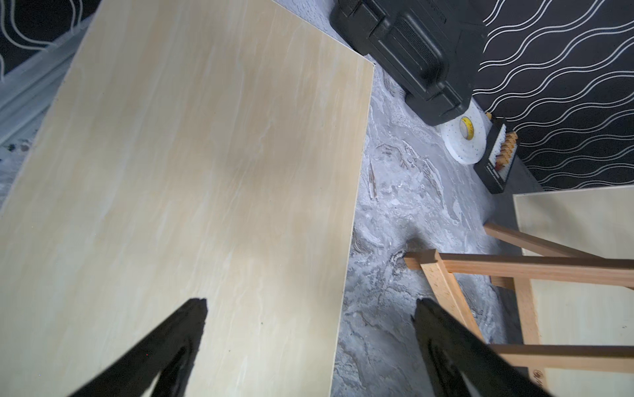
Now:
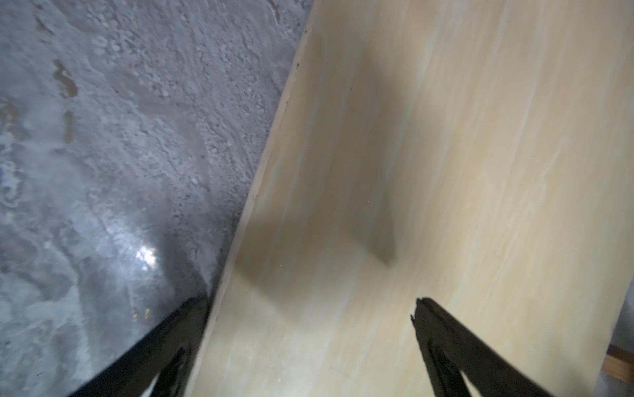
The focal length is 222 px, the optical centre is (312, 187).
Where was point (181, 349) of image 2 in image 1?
on the gripper
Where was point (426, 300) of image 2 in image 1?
on the gripper
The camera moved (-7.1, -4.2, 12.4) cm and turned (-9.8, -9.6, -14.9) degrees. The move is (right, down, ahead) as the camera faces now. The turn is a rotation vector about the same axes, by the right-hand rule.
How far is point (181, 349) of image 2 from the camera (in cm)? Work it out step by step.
Match in image 1: it moves with the camera, so can't triangulate
Depth by eye ≈ 8.6 cm
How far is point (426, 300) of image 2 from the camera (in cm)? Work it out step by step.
Match in image 1: it moves with the camera, so can't triangulate
Depth by eye ≈ 8.7 cm
